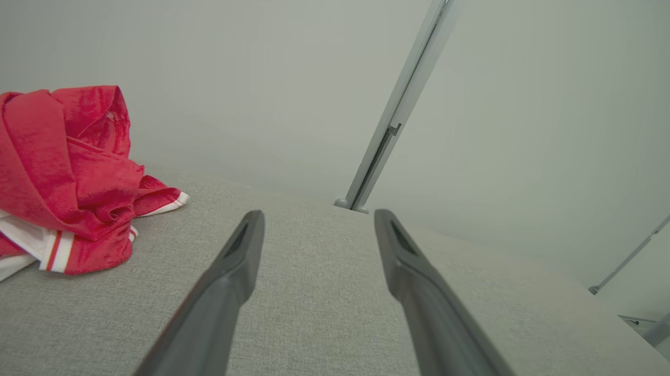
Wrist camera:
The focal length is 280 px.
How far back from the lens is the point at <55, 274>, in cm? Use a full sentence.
From the lens, the point at <55, 274> is about 21.2 cm away.
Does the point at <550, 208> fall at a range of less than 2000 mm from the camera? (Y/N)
Y.
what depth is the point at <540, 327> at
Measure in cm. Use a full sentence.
From where the picture was taken, the point at <540, 327> is about 40.2 cm away.
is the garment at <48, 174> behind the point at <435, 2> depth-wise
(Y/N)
N.
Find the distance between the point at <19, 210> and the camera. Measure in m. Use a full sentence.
The depth of the point at <19, 210> is 0.196 m.
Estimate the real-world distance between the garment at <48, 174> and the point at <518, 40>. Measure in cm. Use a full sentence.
The 3D distance between the garment at <48, 174> and the point at <518, 40> comes to 90.6 cm.
